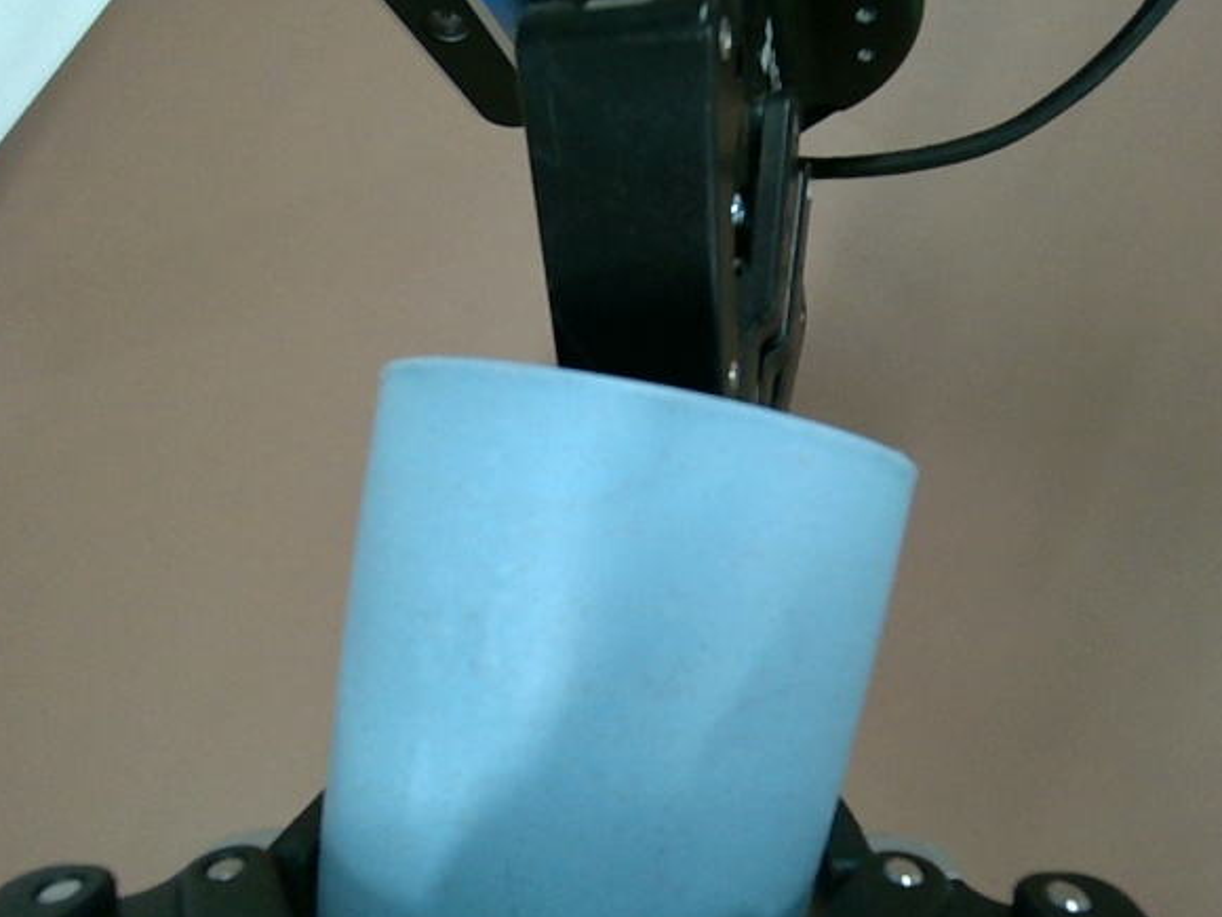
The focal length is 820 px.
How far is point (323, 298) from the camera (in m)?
0.487
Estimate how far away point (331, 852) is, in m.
0.106
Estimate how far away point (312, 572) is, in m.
0.460
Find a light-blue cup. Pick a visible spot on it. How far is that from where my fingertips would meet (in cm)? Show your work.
Where the fingertips would meet: at (585, 804), depth ≈ 16.4 cm
Light-blue cup: at (622, 582), depth ≈ 8.7 cm
Forward = object depth - fingertip depth = 8.7 - 16.4 = -7.7 cm
Right of the fingertips ≈ 0.9 cm
Down from the fingertips ≈ -5.3 cm
Distance = √(forward² + right² + down²) = √((-7.7)² + 0.9² + (-5.3)²) = 9.4 cm
